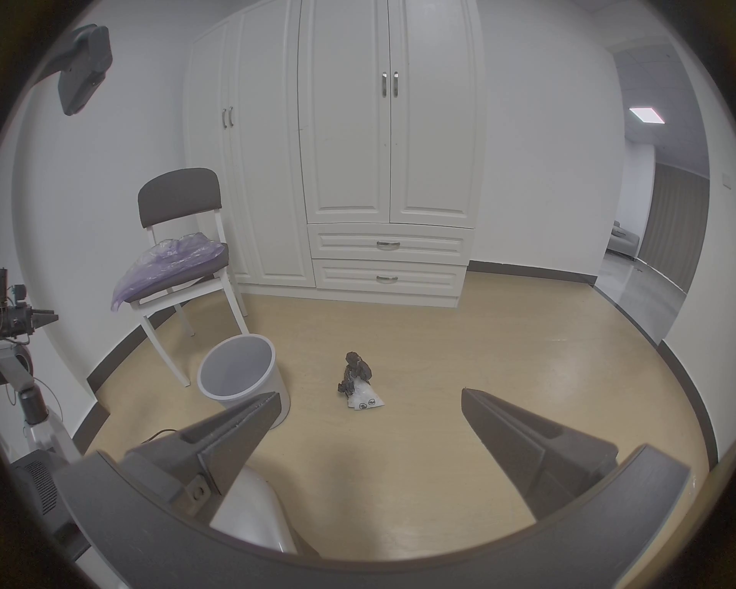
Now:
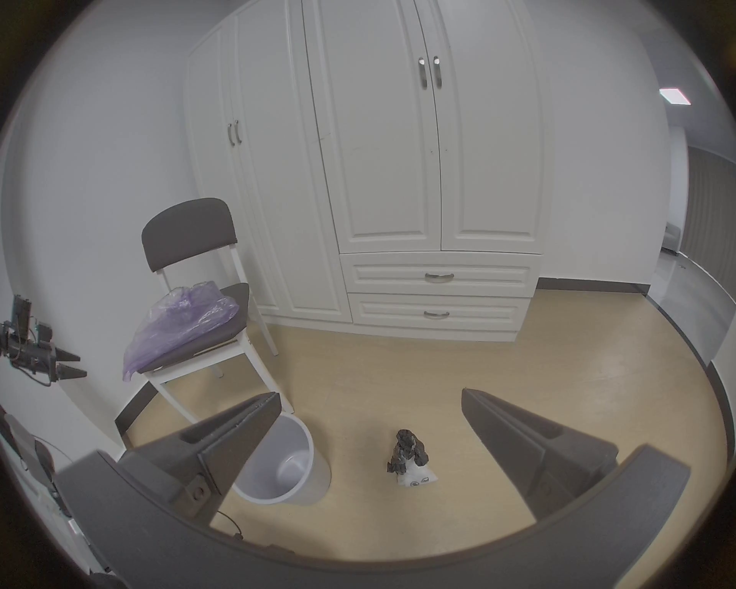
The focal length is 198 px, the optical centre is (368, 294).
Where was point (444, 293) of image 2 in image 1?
[392, 260]
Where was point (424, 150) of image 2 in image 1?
[379, 143]
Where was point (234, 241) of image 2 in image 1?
[219, 206]
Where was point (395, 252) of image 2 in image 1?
[352, 223]
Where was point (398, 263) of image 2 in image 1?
[355, 232]
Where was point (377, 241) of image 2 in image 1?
[338, 213]
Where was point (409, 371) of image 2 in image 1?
[362, 325]
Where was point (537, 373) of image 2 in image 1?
[475, 331]
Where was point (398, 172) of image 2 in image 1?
[358, 159]
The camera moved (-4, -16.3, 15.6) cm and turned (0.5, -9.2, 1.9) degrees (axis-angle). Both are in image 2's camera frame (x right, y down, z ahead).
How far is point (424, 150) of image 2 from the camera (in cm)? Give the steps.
Same point in image 1: (379, 143)
Lens distortion: too large to triangulate
Estimated depth ≈ 53.0 cm
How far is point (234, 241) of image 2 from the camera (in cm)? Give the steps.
Same point in image 1: (219, 206)
Lens distortion: too large to triangulate
Estimated depth ≈ 66.8 cm
